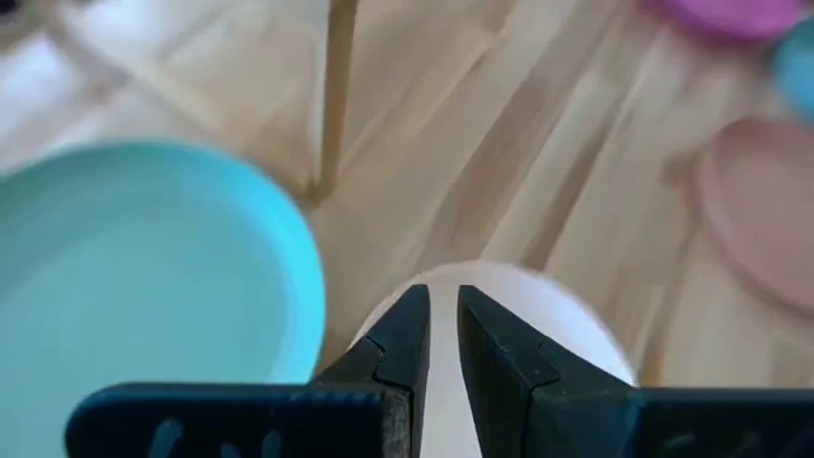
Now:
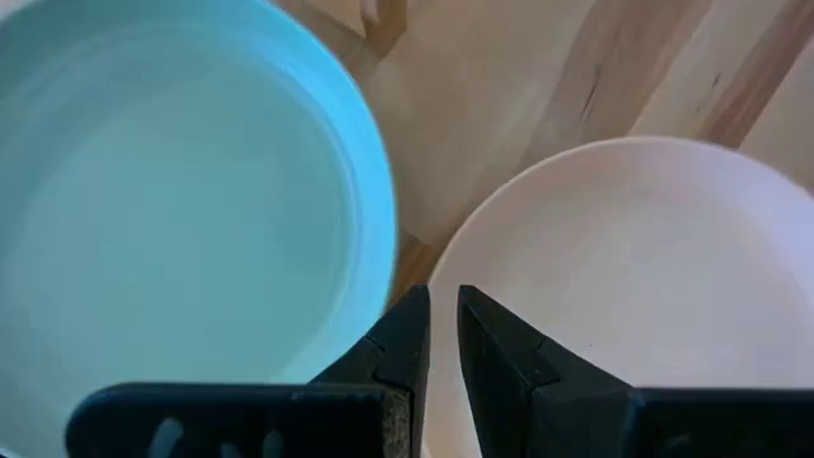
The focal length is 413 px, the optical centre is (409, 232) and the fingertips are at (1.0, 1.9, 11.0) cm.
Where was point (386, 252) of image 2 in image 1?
[314, 339]
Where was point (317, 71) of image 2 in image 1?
[273, 210]
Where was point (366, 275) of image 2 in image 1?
[296, 355]
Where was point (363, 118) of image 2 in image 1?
[303, 239]
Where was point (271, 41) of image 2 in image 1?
[240, 187]
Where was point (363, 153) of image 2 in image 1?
[301, 265]
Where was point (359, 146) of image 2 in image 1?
[299, 261]
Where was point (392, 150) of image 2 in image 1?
[324, 262]
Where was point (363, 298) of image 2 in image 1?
[292, 372]
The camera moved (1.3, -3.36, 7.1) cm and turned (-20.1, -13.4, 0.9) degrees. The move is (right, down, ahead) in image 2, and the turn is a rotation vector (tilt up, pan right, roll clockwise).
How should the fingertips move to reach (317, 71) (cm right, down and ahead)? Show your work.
Match in image 1: (273, 210)
Lens distortion: small
Without the rotation = (273, 210) rotated by (20.1, 13.4, -0.9) degrees = (367, 61)
Disparity in x = 367 - 317 = 50 px
Pixels from centre = 367 - 409 = -42 px
Depth = (focal length * move right - pixels from centre * move ahead) / disparity = (413 * 1.3 - (-42) * 7.1) / 50 = (536.9 - (-298.2)) / 50 = 835.1 / 50 = 16.7 cm
Right of the camera = (x - centre x) * depth / focal length = (317 - 409) * 16.7 / 413 = -3.7 cm
Down from the camera = (y - centre y) * depth / focal length = (71 - 232) * 16.7 / 413 = -6.5 cm
Offset = (right, down, depth) - fingertips = (-3.7, -6.5, 16.7) - (1.0, 1.9, 11.0) = (-4.7, -8.4, 5.7) cm
Between the fingers? no
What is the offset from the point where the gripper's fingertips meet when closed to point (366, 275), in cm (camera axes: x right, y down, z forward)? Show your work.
Match in image 1: (296, 355)
Lens distortion: small
Without the rotation = (296, 355) rotated by (20.1, 13.4, -0.9) degrees = (399, 205)
Disparity in y = 205 - 275 = -70 px
Pixels from centre = 205 - 232 = -27 px
Depth = (focal length * move down - pixels from centre * move ahead) / disparity = (413 * (-3.36) - (-27) * 7.1) / (-70) = (-1387.68 - (-191.7)) / (-70) = -1195.98 / (-70) = 17.1 cm
Right of the camera = (x - centre x) * depth / focal length = (366 - 409) * 17.1 / 413 = -1.8 cm
Down from the camera = (y - centre y) * depth / focal length = (275 - 232) * 17.1 / 413 = 1.8 cm
Offset = (right, down, depth) - fingertips = (-1.8, 1.8, 17.1) - (1.0, 1.9, 11.0) = (-2.8, -0.1, 6.1) cm
Between the fingers? no
